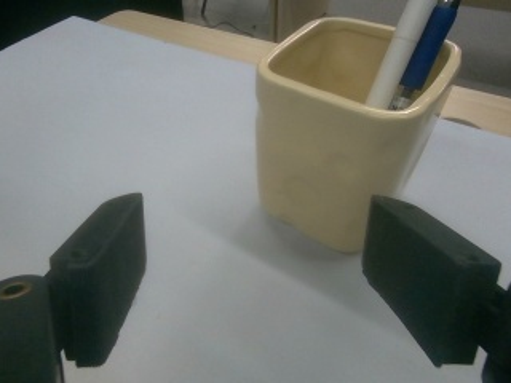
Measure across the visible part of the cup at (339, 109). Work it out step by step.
Real span ≈ 12.8 cm
Opposite edges: (286, 221), (380, 24)
Span in pixels = √((380 - 286)² + (221 - 24)²) = 218 px
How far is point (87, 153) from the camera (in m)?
0.314
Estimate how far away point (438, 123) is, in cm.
30.6
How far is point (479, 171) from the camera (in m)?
0.266
